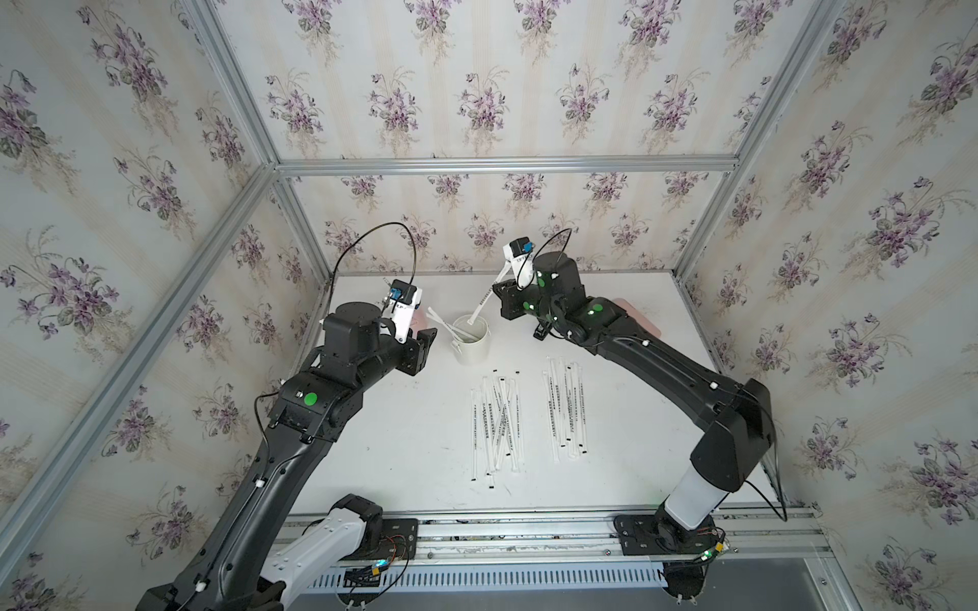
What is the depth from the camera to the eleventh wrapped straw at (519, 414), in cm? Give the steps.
Actual span ~ 22.3 cm
Edges: (516, 370), (522, 459)
Span in the image = sqrt((522 - 516)**2 + (459 - 370)**2) = 89 px
Focal length ~ 370 px
Distance from the camera = focal length * actual span / span in the image = 370 * 22.3 / 89 = 92.7 cm
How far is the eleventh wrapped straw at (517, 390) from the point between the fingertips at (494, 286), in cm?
31.3
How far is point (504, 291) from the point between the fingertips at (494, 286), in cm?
10.9
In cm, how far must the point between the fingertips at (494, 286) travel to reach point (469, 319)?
14.0
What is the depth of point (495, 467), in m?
0.83
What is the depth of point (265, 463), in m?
0.41
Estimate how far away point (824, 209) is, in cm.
76.3
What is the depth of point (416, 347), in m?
0.57
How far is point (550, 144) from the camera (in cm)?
96.0
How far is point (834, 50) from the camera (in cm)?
73.1
